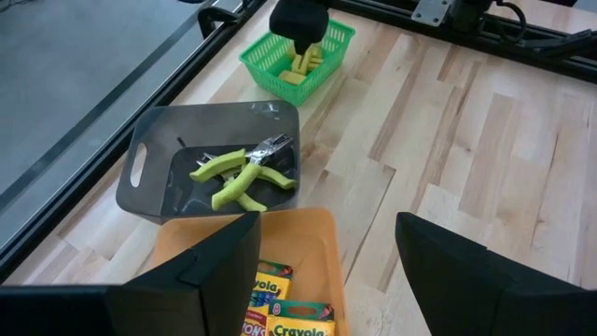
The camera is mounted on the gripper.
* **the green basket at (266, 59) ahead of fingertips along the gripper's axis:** 40 centimetres
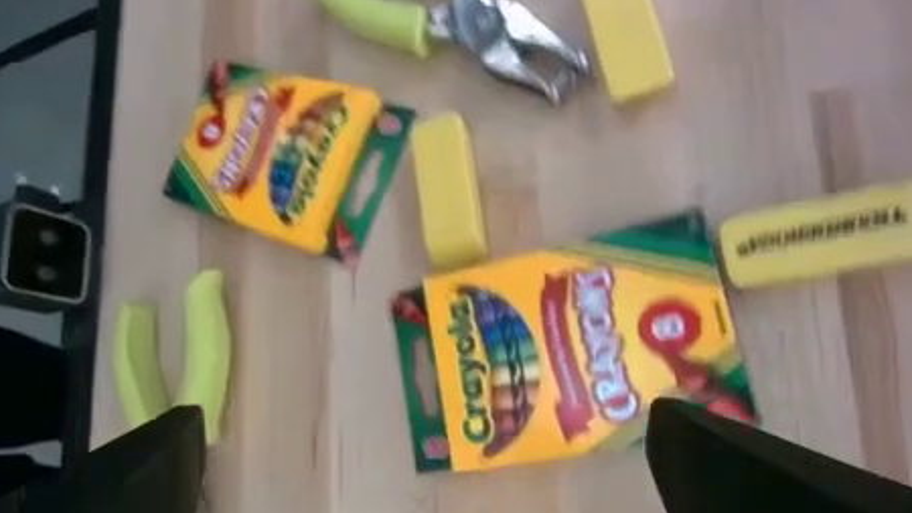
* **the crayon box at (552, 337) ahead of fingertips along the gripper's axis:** 11 centimetres
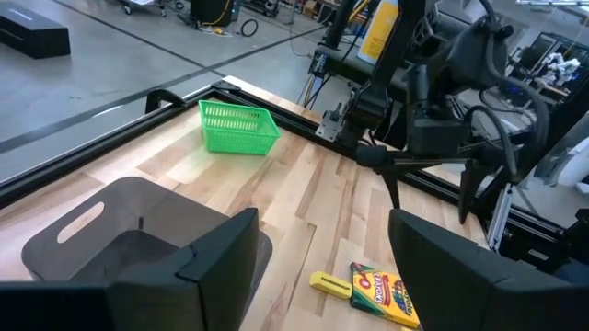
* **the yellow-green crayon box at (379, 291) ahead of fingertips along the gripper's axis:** 24 centimetres
